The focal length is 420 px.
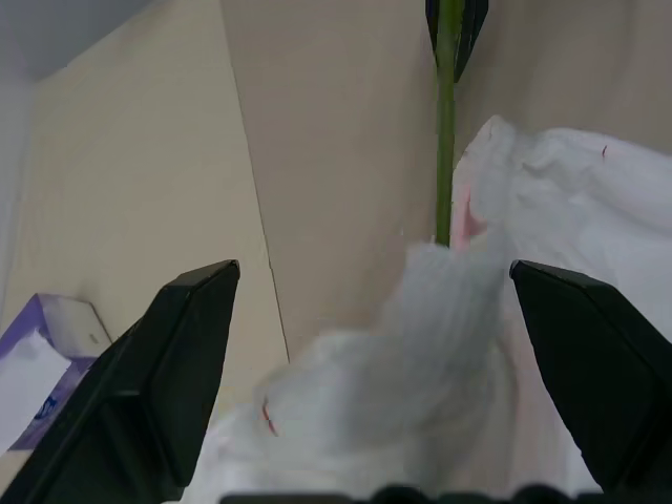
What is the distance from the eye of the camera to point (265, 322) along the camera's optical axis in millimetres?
333

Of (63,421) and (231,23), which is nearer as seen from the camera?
(63,421)

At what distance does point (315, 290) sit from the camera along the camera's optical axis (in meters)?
0.322

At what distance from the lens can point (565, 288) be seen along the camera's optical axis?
0.266 feet

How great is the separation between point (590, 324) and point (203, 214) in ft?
1.262

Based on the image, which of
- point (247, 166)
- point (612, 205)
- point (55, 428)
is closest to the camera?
point (55, 428)

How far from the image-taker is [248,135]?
0.421 m

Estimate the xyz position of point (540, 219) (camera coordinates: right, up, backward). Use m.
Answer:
(0.130, 0.022, -0.260)

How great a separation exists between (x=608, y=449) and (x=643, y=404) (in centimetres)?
1.3

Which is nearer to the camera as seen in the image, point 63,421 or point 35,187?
point 63,421

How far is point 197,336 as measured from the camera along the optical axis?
0.242 feet

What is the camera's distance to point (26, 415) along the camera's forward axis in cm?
34.6

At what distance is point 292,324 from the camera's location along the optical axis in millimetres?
320

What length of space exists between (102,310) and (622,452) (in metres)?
0.466

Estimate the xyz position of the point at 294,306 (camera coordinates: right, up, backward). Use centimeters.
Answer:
(-3.1, -4.1, -32.6)

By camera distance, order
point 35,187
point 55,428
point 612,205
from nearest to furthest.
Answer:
point 55,428 → point 612,205 → point 35,187

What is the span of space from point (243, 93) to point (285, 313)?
0.257m

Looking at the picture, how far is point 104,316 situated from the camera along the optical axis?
0.425 meters

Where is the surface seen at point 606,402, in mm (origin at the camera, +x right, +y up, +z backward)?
(46, -25, -69)

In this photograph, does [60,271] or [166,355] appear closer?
[166,355]

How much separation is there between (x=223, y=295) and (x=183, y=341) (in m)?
0.024

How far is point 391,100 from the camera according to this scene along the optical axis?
356mm
